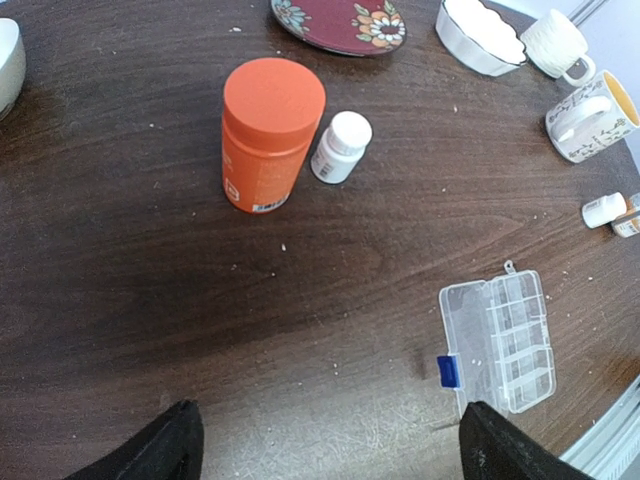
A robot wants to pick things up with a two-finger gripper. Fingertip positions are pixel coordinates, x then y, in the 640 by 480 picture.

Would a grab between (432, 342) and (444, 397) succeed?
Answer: Yes

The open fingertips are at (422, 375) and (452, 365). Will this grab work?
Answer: Yes

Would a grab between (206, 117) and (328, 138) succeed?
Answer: Yes

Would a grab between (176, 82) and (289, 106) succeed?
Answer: No

